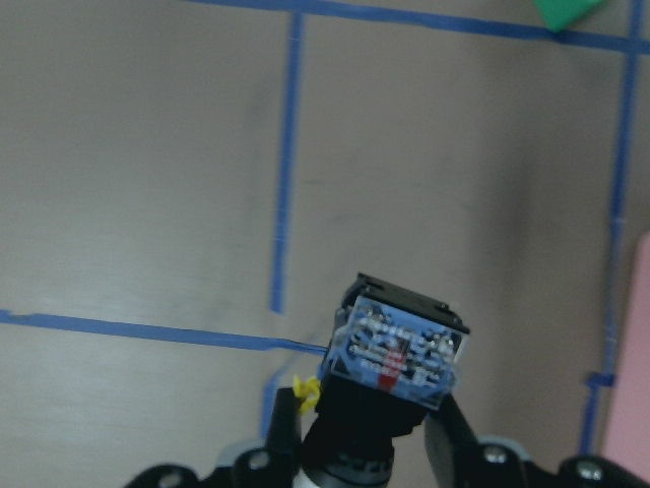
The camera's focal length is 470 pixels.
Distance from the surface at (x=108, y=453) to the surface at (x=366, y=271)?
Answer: roughly 23.2 cm
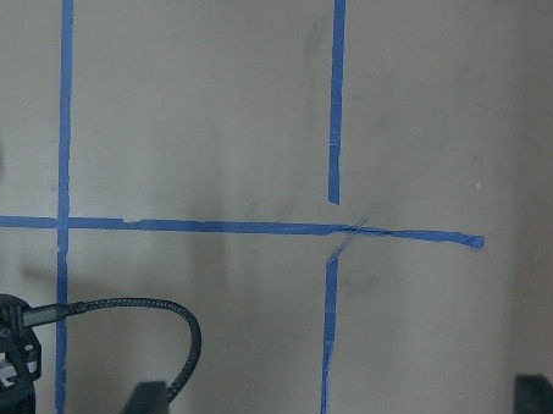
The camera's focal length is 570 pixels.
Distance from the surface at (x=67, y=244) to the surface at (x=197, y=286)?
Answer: roughly 12.3 cm
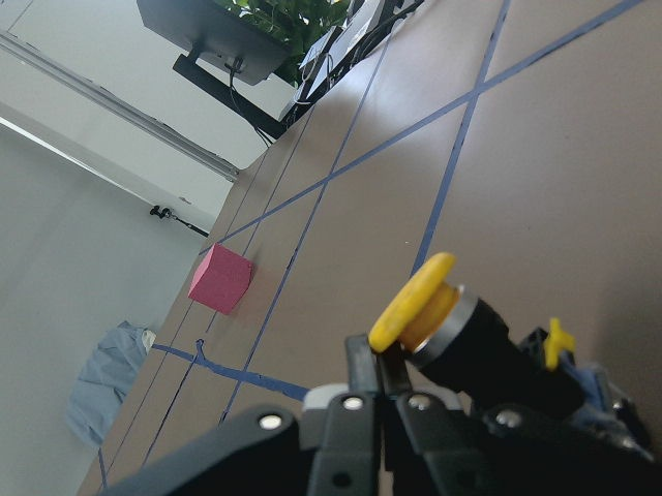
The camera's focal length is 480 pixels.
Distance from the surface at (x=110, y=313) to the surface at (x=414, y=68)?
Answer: roughly 202.6 cm
